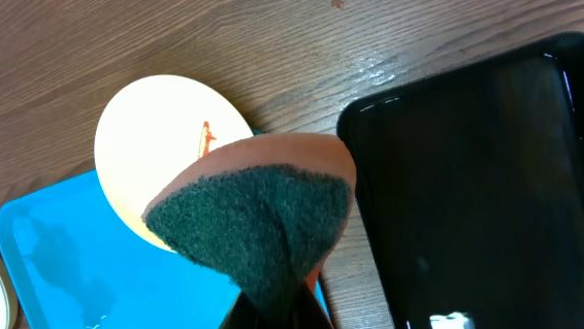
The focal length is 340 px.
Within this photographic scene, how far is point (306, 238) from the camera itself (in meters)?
0.074

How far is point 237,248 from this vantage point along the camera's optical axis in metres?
0.073

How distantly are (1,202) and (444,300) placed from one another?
22.11 inches

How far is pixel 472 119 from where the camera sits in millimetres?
295

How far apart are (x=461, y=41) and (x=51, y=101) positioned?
45.2 centimetres

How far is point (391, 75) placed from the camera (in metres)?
0.305

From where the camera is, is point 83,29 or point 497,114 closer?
point 497,114

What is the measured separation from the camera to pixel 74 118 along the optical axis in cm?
39.0

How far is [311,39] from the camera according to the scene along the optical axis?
31.6 centimetres

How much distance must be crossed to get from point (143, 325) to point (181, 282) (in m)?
0.087

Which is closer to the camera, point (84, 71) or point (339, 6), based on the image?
point (339, 6)

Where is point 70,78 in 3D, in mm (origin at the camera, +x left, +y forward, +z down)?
(263, 384, -102)

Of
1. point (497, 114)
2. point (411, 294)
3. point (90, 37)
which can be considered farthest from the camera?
point (90, 37)

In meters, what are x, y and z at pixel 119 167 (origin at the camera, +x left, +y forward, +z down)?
(0.185, 0.347, 0.003)

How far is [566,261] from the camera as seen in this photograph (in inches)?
11.54

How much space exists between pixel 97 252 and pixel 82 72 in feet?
0.722

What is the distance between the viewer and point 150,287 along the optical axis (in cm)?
39.4

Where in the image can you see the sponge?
[258,218]
